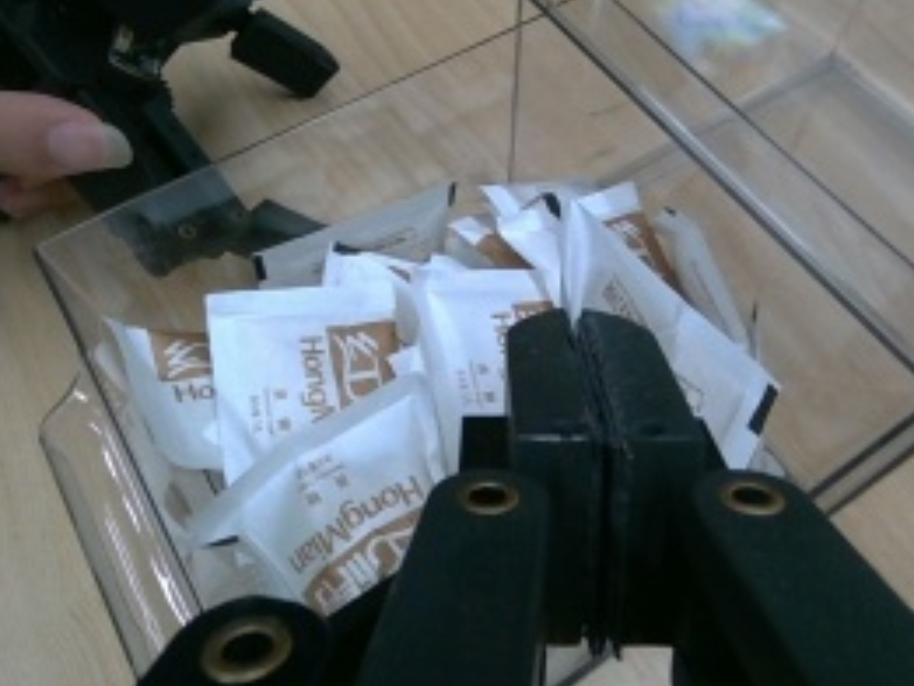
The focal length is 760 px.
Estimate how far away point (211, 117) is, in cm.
33.2
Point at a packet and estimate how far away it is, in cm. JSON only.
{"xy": [320, 509], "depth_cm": 17.5}
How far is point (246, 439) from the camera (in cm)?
18.6
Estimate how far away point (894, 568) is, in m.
0.24
